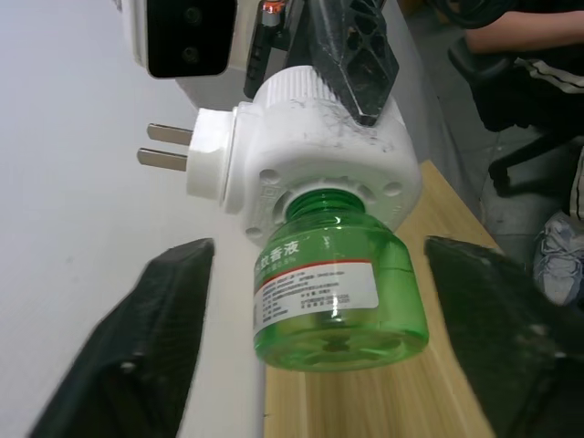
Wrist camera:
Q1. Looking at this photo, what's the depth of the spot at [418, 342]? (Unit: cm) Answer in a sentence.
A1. In this image, the depth of the spot at [418, 342] is roughly 8.6 centimeters.

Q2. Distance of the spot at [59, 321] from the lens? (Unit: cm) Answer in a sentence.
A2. The spot at [59, 321] appears at a camera distance of 26.6 centimeters.

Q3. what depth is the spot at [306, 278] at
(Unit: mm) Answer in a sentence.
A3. In camera coordinates, the spot at [306, 278] has a depth of 82 millimeters.

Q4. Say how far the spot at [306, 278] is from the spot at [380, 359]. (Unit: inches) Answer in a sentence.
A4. The spot at [306, 278] and the spot at [380, 359] sit about 1.4 inches from each other.

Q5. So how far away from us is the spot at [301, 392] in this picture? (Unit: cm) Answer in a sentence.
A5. The spot at [301, 392] is at a depth of 37.5 centimeters.

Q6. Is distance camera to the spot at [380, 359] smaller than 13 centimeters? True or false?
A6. True

